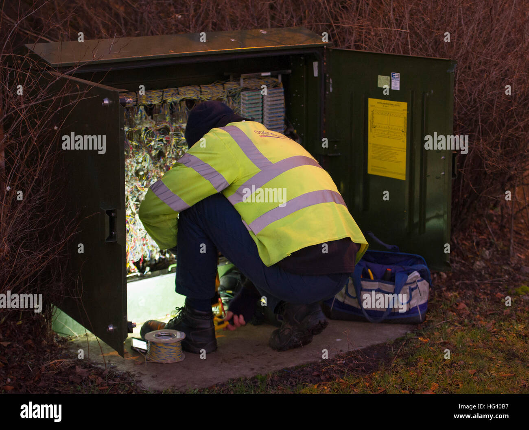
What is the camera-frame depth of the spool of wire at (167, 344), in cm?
413.3
